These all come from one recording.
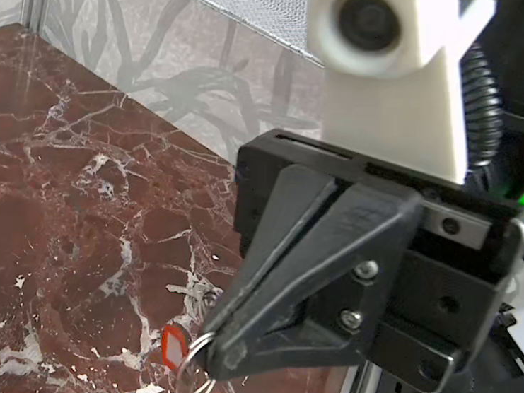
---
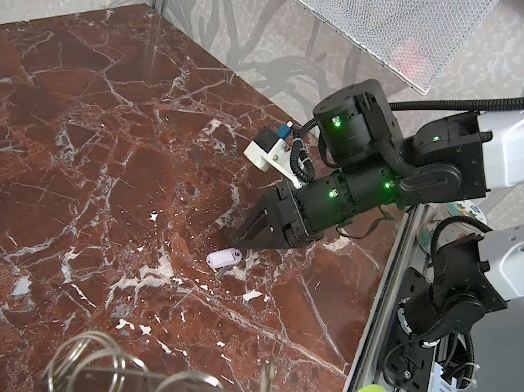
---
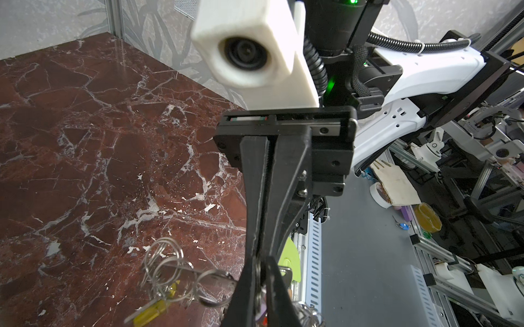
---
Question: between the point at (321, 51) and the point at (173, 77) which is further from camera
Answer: The point at (173, 77).

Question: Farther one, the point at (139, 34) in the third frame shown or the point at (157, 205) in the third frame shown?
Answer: The point at (139, 34) in the third frame shown.

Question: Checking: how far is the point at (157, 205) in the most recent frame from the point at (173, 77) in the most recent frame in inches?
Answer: About 17.5 inches.

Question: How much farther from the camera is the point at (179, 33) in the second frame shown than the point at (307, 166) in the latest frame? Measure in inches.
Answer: 25.6 inches.

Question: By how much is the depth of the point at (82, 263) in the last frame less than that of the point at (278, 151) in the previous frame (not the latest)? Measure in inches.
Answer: 6.1 inches.

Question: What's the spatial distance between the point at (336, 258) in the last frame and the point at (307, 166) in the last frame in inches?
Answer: About 17.7 inches.

